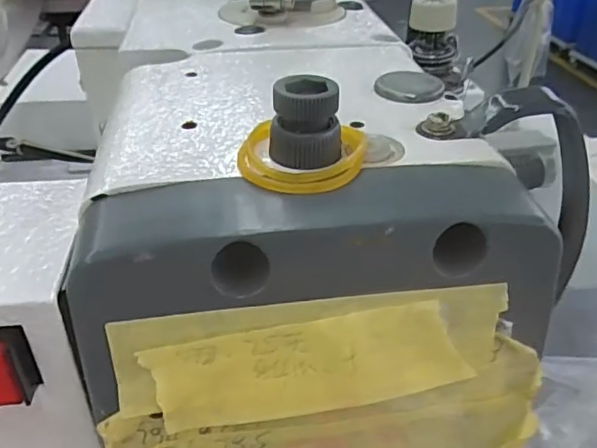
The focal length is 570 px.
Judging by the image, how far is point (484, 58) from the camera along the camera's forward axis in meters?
0.93

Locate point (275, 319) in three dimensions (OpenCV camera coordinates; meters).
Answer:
(-0.005, 0.021, 0.125)

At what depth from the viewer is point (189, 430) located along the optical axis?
5.31 inches

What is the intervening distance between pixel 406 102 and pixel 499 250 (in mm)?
63

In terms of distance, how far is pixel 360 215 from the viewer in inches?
4.89

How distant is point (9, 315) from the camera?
0.381 feet

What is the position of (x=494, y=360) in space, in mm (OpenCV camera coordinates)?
(47, 33, 138)

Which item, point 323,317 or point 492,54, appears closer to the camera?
point 323,317

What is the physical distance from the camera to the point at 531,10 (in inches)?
35.24

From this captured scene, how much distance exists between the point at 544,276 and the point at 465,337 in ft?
0.07

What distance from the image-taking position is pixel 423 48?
0.859 ft

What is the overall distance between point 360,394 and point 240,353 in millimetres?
30

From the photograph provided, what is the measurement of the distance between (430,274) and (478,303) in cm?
1.5

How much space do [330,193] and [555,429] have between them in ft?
0.70

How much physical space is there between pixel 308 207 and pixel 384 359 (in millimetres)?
40

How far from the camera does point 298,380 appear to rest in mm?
131

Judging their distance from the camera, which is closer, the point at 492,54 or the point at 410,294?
the point at 410,294

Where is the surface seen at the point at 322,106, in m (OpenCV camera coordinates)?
(0.006, -0.028, 0.136)

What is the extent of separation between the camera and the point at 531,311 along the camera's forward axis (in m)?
0.13

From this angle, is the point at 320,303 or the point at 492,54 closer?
the point at 320,303

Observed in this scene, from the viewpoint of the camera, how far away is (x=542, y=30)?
905mm
